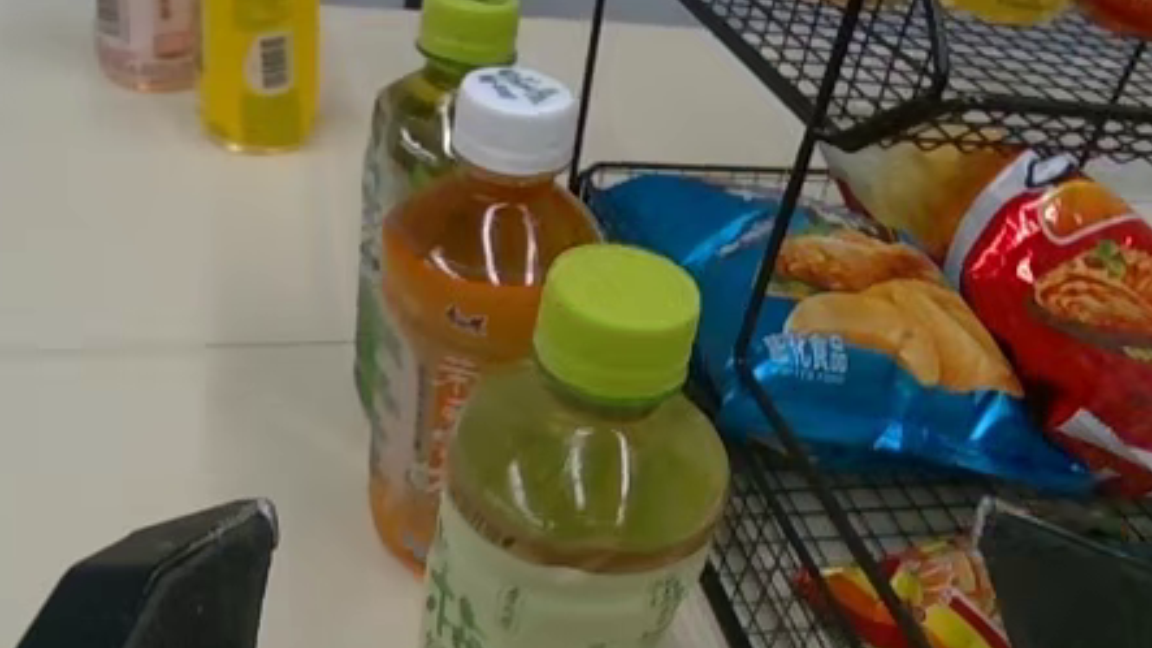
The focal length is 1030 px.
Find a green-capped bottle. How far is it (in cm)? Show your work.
Pixel: (586, 477)
Opposite edges: (444, 499), (693, 582)
Span in the image = √((693 - 444)² + (582 - 499)²) = 262 px
Actual span ≈ 5.6 cm
Depth = focal length · actual span / span in the image = 1030 · 5.6 / 262 = 22.0 cm
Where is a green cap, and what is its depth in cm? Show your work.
Pixel: (617, 308)
Opposite edges: (539, 308), (692, 339)
Span in the image = √((692 - 539)² + (339 - 308)²) = 156 px
Actual span ≈ 3.0 cm
Depth = focal length · actual span / span in the image = 1030 · 3.0 / 156 = 19.8 cm
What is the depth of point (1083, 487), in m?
0.353
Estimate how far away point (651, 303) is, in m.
0.195
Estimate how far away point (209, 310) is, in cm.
42.0
